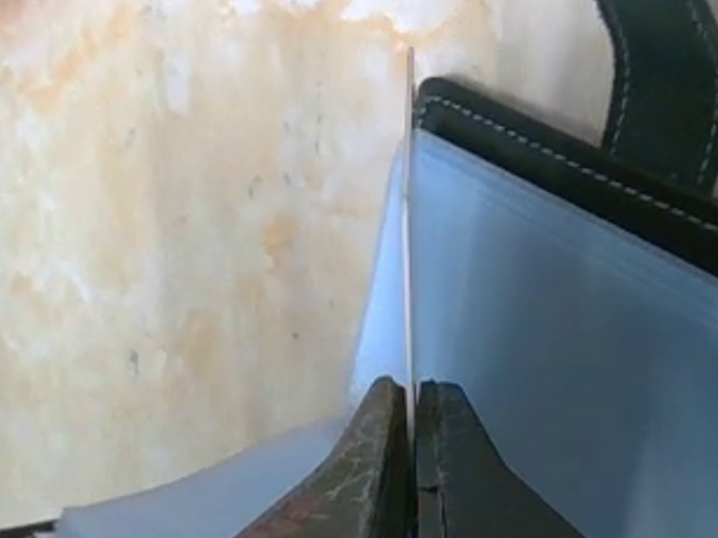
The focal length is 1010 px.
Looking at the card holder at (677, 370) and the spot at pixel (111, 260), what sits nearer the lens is the card holder at (677, 370).
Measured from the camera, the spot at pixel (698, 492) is 0.153m away.
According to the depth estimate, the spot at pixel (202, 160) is 0.261m from the camera.
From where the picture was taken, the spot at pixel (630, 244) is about 0.158m away.
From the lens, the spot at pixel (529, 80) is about 0.175m away.
